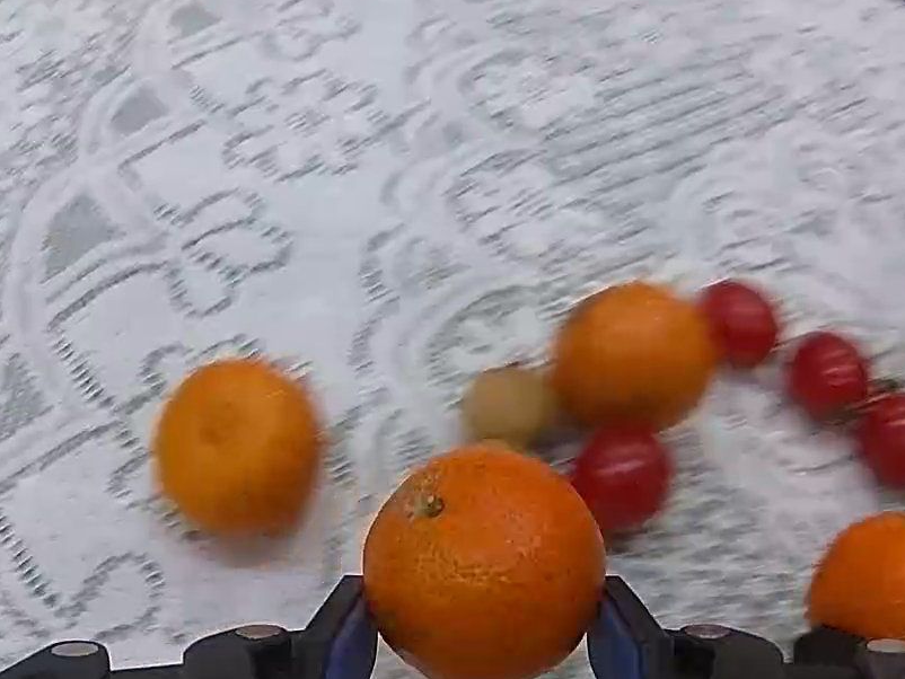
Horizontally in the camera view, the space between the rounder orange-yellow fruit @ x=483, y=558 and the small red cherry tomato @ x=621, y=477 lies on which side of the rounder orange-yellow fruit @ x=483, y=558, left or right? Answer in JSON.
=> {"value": "right"}
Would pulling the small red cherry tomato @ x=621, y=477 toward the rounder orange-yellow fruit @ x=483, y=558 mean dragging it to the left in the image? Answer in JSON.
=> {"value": "yes"}
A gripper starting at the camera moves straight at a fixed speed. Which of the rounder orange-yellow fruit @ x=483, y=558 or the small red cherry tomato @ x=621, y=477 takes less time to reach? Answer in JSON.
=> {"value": "the rounder orange-yellow fruit"}
